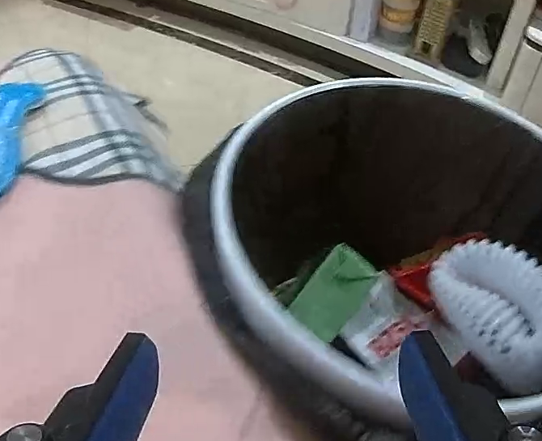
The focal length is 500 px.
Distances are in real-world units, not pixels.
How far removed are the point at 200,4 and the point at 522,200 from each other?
4.084 feet

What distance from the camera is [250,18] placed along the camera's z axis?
4.064ft

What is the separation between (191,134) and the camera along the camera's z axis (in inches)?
40.76

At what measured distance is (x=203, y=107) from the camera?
43.57 inches

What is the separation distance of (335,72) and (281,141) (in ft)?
3.411

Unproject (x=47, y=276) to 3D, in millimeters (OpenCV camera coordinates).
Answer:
(-92, 23, 191)

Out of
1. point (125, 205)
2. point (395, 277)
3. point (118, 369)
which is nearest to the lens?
point (118, 369)

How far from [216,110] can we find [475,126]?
88.2cm

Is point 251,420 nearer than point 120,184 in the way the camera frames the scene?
Yes

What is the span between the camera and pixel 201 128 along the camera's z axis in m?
1.052

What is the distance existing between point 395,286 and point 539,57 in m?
0.893

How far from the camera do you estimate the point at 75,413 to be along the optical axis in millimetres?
82

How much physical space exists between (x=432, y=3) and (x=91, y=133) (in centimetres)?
103.3

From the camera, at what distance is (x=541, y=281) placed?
0.215 m

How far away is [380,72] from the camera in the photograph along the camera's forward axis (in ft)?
3.825

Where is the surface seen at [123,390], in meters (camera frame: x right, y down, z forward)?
(-0.030, 0.034, 0.094)

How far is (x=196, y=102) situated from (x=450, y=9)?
2.070ft

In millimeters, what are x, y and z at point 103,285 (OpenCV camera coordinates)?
(-67, 26, 192)

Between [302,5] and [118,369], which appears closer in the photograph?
[118,369]

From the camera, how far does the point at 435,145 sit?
290mm

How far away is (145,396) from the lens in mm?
103

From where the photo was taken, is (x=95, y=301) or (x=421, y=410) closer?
(x=421, y=410)

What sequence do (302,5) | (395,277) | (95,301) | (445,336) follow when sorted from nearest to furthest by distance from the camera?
(95,301) → (445,336) → (395,277) → (302,5)
